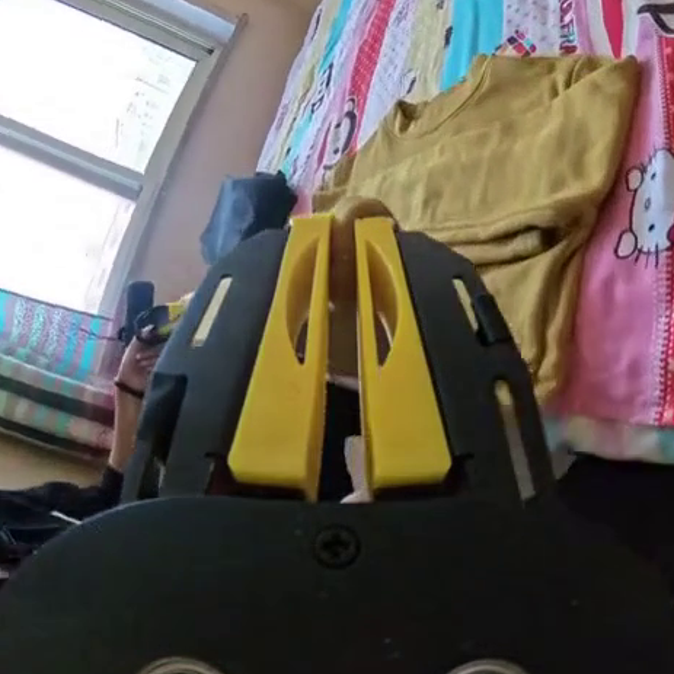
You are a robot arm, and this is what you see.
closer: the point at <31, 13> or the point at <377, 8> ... the point at <377, 8>
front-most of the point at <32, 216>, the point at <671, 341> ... the point at <671, 341>
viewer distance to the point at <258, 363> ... 3 in
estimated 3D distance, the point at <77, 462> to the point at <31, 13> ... 80 in
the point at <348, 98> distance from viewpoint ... 30 in
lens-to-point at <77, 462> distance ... 55 in
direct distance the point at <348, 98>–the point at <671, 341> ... 30 in
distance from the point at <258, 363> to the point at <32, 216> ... 73 in
